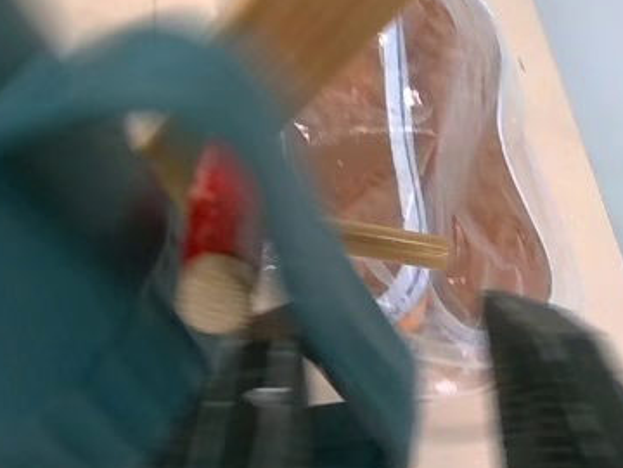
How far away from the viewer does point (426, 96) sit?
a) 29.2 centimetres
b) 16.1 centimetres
a)
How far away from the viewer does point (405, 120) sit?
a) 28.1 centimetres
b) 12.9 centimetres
a)
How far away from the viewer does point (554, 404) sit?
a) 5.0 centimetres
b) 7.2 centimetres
b)
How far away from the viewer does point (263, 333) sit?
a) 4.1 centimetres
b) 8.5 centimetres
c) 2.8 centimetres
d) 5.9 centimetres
b)
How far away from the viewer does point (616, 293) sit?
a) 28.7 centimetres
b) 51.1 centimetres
b)
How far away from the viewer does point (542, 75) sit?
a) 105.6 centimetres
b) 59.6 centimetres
b)
